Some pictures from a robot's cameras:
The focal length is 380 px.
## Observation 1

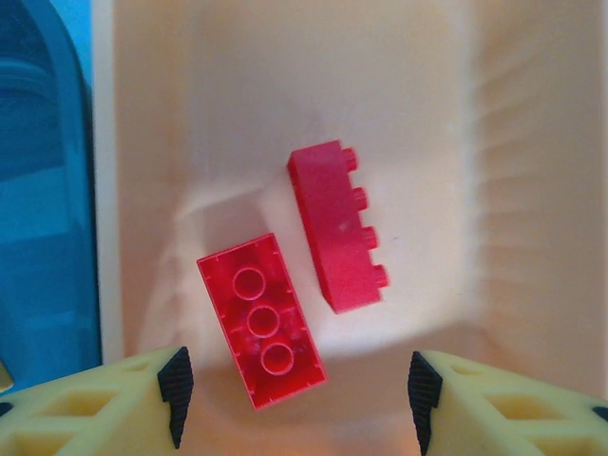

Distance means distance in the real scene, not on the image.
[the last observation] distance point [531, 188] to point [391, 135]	6.3 cm
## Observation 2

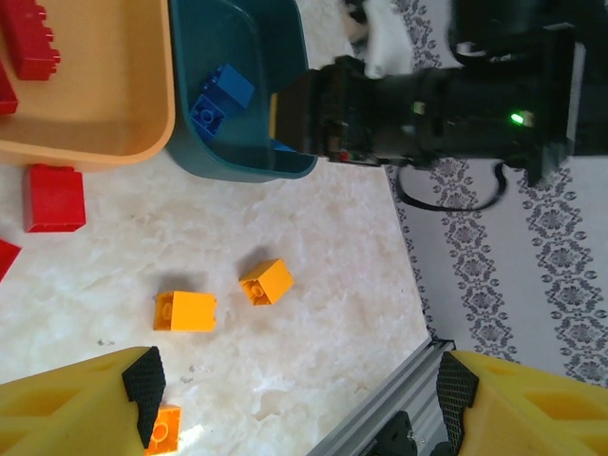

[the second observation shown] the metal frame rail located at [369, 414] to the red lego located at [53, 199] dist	44.2 cm
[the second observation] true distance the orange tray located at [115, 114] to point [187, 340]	20.7 cm
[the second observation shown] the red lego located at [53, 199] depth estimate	25.0 cm
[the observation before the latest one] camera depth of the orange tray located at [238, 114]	16.4 cm
